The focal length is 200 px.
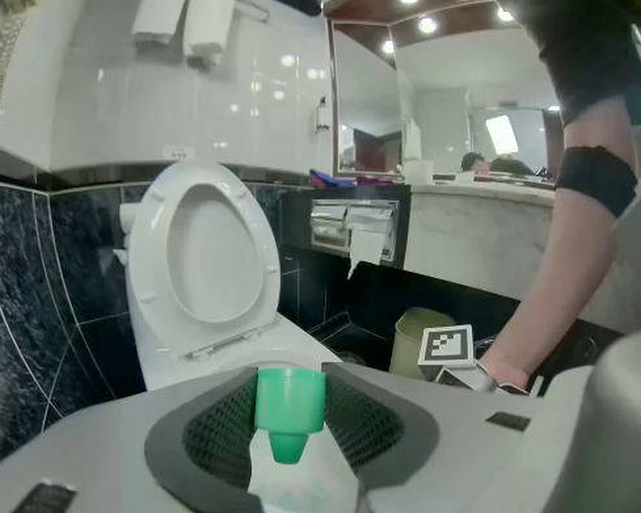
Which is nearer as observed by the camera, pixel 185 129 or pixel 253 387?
pixel 253 387

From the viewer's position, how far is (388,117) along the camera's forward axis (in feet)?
3.448

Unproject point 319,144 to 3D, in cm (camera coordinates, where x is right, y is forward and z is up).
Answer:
(0.6, 93.7, 56.1)

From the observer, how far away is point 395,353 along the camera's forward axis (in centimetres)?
71.6

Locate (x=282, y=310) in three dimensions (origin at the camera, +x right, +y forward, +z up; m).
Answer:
(-0.185, 0.946, -0.268)

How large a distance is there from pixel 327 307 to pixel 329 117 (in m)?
1.048

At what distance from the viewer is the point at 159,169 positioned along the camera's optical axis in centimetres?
46.2

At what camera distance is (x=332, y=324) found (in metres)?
1.259

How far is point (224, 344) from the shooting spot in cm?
42.4

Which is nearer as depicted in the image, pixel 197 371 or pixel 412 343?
pixel 197 371

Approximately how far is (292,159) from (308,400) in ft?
2.993

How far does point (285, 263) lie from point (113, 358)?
0.792 m

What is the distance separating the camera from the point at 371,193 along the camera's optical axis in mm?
560

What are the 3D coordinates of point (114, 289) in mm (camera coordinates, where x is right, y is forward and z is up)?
(-619, 406, -94)

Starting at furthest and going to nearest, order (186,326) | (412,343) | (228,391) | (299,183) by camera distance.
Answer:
(299,183) → (412,343) → (186,326) → (228,391)

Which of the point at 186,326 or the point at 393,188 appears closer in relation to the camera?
the point at 186,326

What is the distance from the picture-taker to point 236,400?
0.237 ft

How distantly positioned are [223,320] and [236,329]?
0.208ft

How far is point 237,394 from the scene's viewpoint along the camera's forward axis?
7.4 centimetres

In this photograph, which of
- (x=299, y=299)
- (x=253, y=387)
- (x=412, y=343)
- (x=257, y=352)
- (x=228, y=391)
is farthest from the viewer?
(x=299, y=299)

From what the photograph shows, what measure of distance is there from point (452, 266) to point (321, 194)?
17.91 inches

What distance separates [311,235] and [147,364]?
25.81 inches

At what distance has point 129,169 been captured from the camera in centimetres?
39.4
